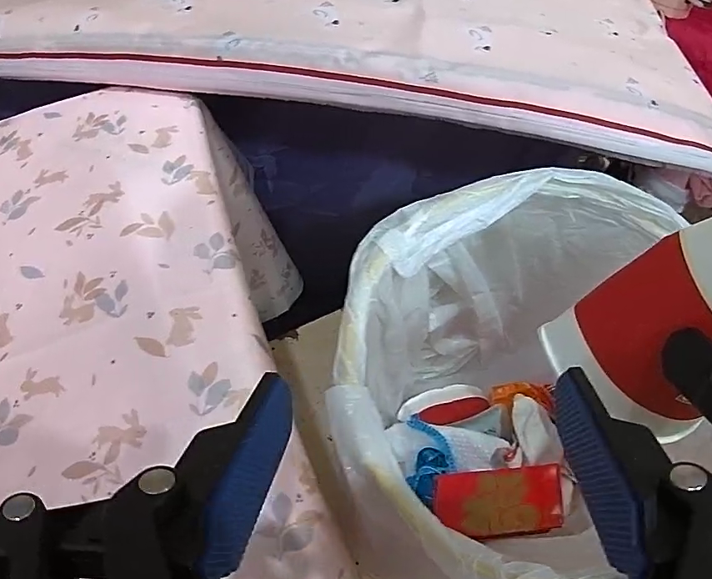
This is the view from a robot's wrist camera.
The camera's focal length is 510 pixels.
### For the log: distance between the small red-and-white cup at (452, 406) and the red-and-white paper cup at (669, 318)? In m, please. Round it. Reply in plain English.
Roughly 0.31 m.

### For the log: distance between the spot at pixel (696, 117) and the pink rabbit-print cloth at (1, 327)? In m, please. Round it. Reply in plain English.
Roughly 0.52 m.

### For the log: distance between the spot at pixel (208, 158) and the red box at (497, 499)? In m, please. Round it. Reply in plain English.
Roughly 0.31 m.

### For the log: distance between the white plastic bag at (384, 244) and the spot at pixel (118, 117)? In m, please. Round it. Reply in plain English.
Roughly 0.24 m.

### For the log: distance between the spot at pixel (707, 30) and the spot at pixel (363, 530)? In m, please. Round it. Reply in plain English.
Roughly 0.78 m.

